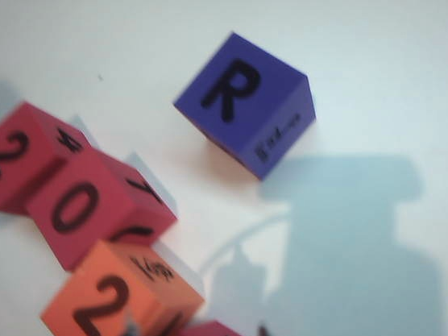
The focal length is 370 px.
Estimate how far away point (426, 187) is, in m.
0.192
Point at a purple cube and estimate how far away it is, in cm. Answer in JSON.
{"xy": [248, 101], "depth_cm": 17.9}
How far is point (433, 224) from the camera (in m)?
0.187
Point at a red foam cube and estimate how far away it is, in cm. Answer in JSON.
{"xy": [31, 144], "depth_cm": 21.7}
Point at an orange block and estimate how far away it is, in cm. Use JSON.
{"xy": [123, 282], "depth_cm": 17.6}
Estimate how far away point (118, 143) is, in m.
0.260
